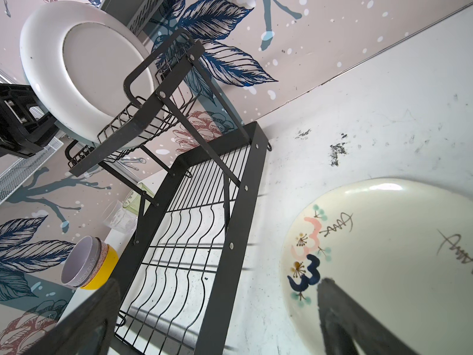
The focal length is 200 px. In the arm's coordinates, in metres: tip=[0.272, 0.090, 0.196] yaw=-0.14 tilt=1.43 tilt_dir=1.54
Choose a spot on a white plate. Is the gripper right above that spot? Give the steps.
White plate: pixel (80, 51)
Where the gripper would land: below the image
Error right in the image ≈ -0.113 m
Error up in the image ≈ 0.271 m
Image right, in the arm's axes = (cos(yaw), sin(yaw)) = (cos(-0.14), sin(-0.14)) = (0.990, -0.140)
Image up, in the arm's axes = (-sin(yaw), cos(yaw)) = (0.140, 0.990)
Move = error right × image right + error up × image up = -0.113 × (0.990, -0.140) + 0.271 × (0.140, 0.990) = (-0.074, 0.284) m
Target = tip + move = (0.272, 0.090) + (-0.074, 0.284) = (0.198, 0.374) m
Distance to move = √((-0.074)² + 0.284²) = 0.293 m
Lined up (within 0.02 m)? 0.293 ≥ 0.02, so no
